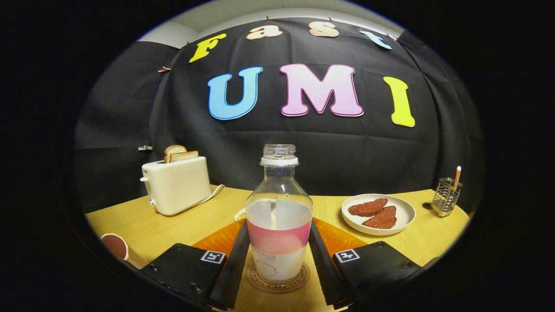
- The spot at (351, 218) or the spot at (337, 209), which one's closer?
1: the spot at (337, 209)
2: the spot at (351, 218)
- 2
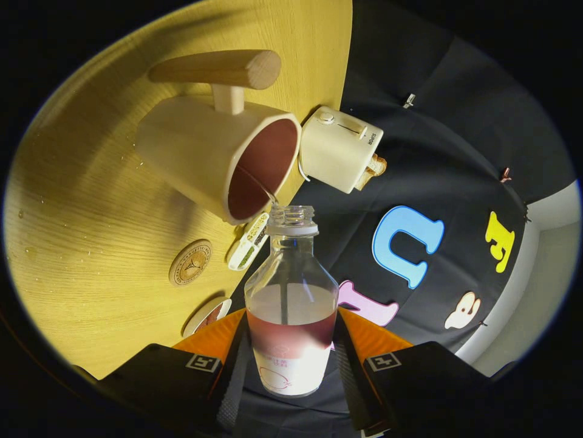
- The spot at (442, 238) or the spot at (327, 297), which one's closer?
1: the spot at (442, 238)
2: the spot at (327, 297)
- 2
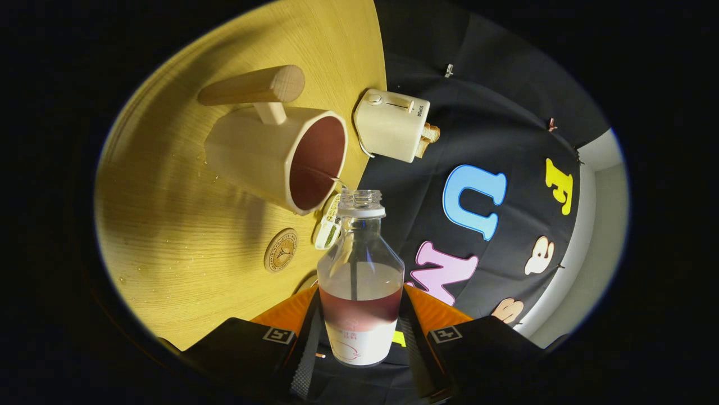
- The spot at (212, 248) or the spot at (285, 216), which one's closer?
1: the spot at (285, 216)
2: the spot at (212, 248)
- 2
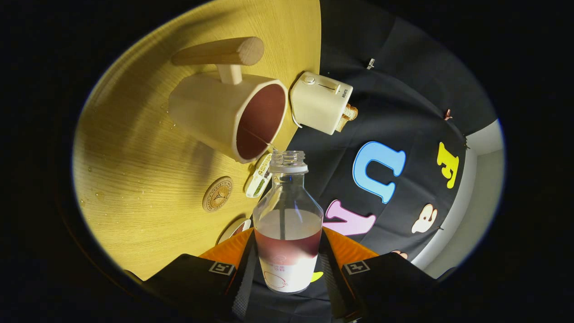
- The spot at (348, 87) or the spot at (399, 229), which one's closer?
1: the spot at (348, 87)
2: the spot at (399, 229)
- 1
